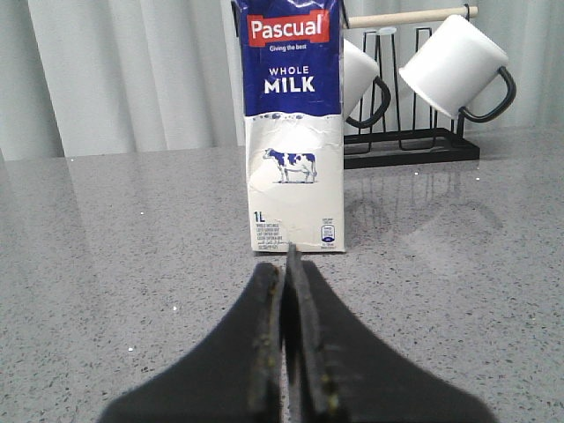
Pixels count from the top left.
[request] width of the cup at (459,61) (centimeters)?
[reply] 11.8 centimeters
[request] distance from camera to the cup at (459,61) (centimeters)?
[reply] 48.5 centimeters
